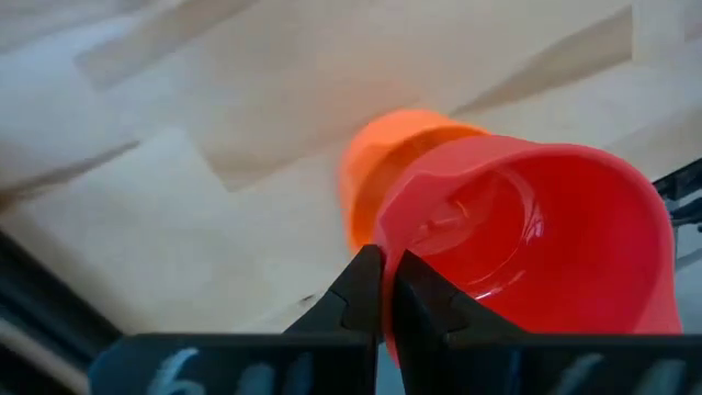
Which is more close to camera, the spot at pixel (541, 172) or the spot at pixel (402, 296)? the spot at pixel (402, 296)
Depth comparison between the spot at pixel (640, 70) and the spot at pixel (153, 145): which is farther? the spot at pixel (640, 70)
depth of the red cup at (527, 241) roughly 135 mm
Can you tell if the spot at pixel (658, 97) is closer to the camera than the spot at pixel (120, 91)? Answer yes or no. no
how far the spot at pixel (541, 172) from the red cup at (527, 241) roughly 28 mm
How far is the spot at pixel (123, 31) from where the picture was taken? roughly 152 mm
